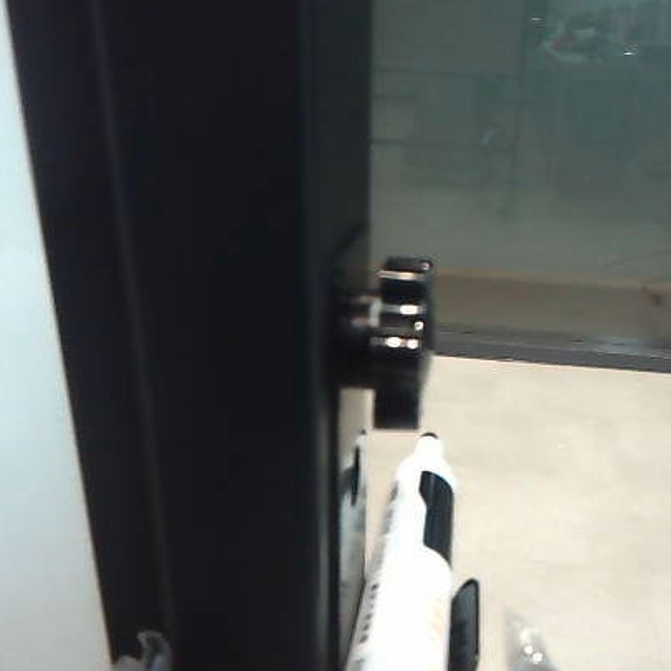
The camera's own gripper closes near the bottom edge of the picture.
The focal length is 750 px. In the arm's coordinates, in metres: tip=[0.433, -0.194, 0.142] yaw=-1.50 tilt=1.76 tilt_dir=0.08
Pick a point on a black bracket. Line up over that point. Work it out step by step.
Black bracket: pixel (392, 331)
Going straight down, the gripper lands at: (339, 663)
Offset right in the picture ≈ 0.005 m
Offset up in the picture ≈ 0.008 m
Picture right, in the arm's axes = (cos(yaw), sin(yaw)) = (cos(-1.50), sin(-1.50)) = (0.071, -0.997)
Picture up, in the arm's axes = (-sin(yaw), cos(yaw)) = (0.997, 0.071)
Move = offset right × picture right + offset up × picture up = 0.005 × (0.071, -0.997) + 0.008 × (0.997, 0.071) = (0.008, -0.004) m
Goal = tip + move = (0.433, -0.194) + (0.008, -0.004) = (0.441, -0.198) m
Distance to move = √(0.008² + (-0.004)²) = 0.009 m
Lined up to begin with (within 0.02 m)? 0.009 < 0.02, so yes
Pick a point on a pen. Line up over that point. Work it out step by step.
Pen: pixel (404, 640)
Going straight down, the gripper lands at: (339, 663)
Offset right in the picture ≈ 0.008 m
Offset up in the picture ≈ 0.010 m
Picture right, in the arm's axes = (cos(yaw), sin(yaw)) = (cos(-1.50), sin(-1.50)) = (0.071, -0.997)
Picture up, in the arm's axes = (-sin(yaw), cos(yaw)) = (0.997, 0.071)
Move = offset right × picture right + offset up × picture up = 0.008 × (0.071, -0.997) + 0.010 × (0.997, 0.071) = (0.011, -0.007) m
Goal = tip + move = (0.433, -0.194) + (0.011, -0.007) = (0.444, -0.201) m
Distance to move = √(0.011² + (-0.007)²) = 0.013 m
Lined up to begin with (within 0.02 m)? 0.013 < 0.02, so yes
